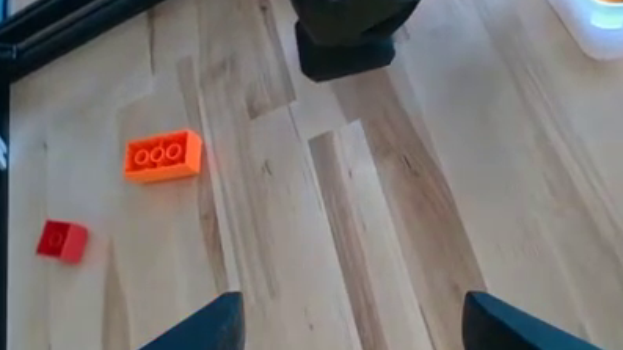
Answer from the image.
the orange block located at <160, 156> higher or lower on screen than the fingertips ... Higher.
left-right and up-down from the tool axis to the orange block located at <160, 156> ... Left 14 centimetres, down 4 centimetres.
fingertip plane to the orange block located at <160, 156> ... 33 centimetres.
